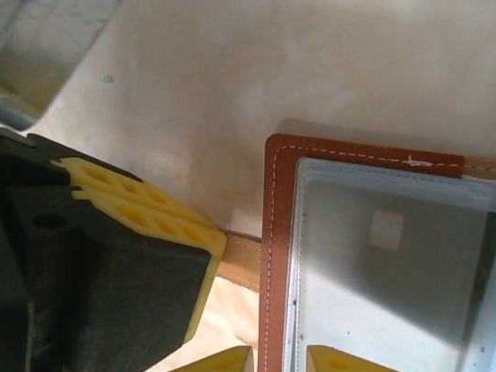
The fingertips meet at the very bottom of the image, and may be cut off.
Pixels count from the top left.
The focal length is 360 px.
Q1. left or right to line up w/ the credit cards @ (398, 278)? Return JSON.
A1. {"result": "right"}

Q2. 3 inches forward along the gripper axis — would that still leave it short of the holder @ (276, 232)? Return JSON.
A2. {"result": false}

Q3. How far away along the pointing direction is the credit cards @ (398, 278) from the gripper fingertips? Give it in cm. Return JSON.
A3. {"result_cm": 2.0}

